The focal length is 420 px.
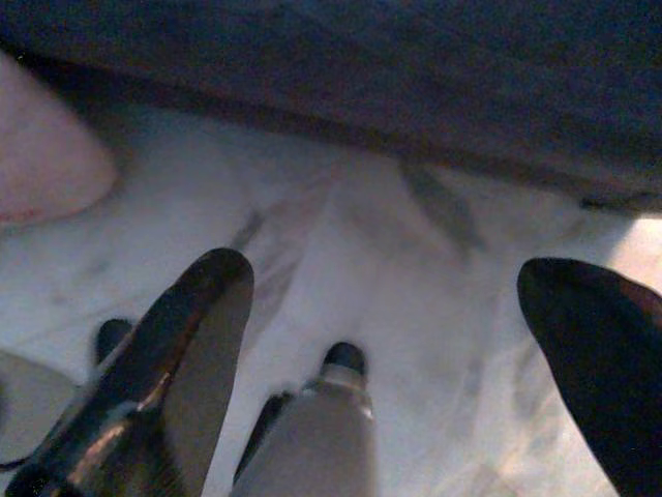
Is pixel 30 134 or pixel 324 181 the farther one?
pixel 324 181

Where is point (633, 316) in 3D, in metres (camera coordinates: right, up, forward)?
(0.049, -0.011, 0.067)

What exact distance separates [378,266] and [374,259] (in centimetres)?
1.2

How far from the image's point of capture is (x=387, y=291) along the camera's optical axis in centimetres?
64.0

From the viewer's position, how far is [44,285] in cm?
59.0

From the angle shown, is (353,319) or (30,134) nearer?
(30,134)

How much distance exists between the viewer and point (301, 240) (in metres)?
0.641

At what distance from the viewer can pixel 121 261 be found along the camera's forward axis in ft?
1.995

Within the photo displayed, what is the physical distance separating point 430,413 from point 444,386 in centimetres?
4.4

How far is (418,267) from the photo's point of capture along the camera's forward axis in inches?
25.61

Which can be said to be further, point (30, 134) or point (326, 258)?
point (326, 258)

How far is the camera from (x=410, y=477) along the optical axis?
1.956 feet

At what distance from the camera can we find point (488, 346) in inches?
25.17

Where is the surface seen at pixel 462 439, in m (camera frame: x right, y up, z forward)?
(0.194, -0.286, 0.613)

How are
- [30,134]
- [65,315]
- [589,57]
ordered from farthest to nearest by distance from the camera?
[65,315], [30,134], [589,57]

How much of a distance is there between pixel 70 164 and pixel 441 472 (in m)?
0.630

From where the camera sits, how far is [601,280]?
7.7cm

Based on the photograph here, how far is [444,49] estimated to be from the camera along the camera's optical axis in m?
0.292

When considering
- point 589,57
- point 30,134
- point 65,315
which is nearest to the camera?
point 589,57

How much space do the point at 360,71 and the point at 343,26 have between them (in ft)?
0.146

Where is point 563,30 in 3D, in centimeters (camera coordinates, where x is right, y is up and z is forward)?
(15.4, 14.3, 27.4)

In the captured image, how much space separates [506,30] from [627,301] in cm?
26.6

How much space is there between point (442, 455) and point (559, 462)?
0.181m
